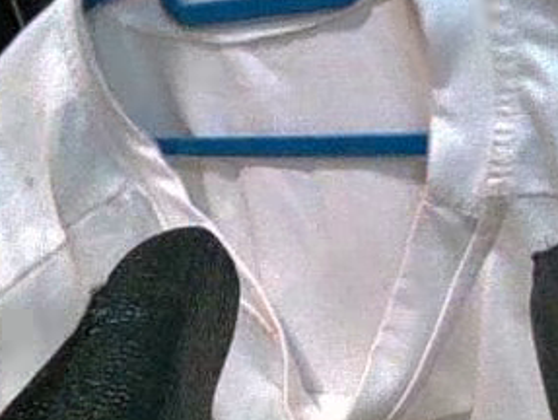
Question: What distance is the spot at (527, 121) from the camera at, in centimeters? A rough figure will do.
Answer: 22 centimeters.

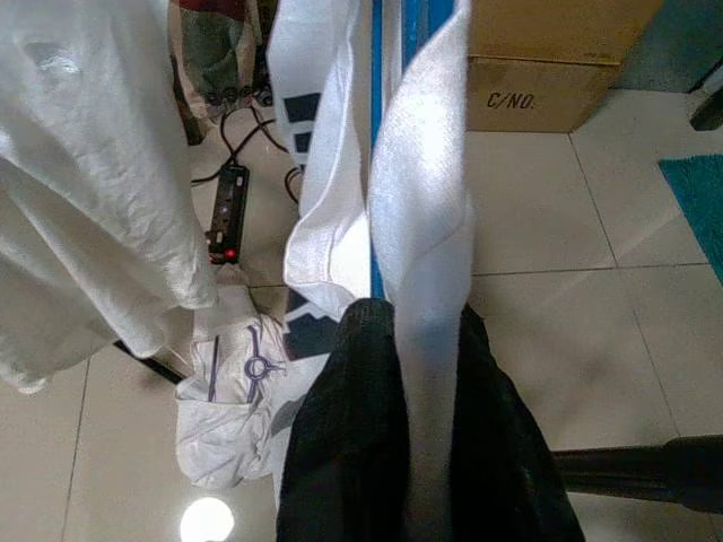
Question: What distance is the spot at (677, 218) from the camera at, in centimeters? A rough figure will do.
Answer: 99 centimeters.

